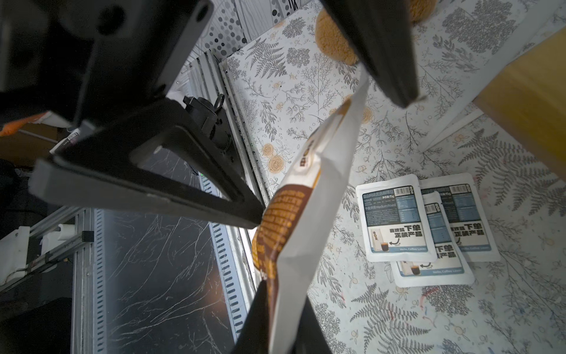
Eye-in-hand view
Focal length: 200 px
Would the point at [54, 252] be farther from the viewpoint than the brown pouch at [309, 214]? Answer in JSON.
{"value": true}

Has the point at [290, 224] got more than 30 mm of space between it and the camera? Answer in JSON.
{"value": true}

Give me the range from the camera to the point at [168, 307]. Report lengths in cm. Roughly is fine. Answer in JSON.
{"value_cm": 44}

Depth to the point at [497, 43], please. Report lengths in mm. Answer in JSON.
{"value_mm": 357}

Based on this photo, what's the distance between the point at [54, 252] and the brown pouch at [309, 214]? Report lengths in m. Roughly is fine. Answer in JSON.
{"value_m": 0.88}

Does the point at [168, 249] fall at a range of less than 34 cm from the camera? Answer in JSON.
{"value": false}

